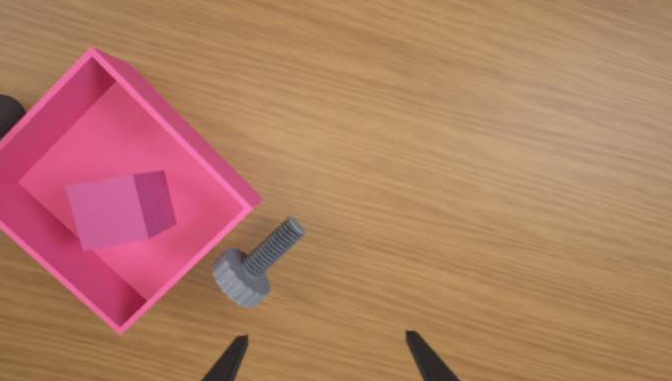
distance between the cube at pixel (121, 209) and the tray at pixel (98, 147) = 0.060 m
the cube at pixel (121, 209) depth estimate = 0.178 m
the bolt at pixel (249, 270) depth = 0.200 m
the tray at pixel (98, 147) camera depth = 0.208 m
